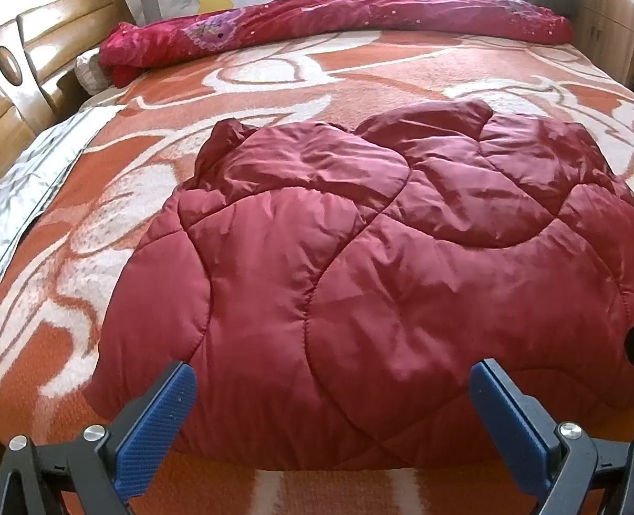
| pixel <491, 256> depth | 16.4 cm |
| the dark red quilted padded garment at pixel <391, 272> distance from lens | 16.8 cm |
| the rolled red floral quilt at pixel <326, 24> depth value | 85.3 cm |
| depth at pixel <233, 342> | 15.7 cm |
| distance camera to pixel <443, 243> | 17.5 cm |
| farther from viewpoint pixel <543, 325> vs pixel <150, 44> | pixel <150, 44> |
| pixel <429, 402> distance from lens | 13.3 cm |
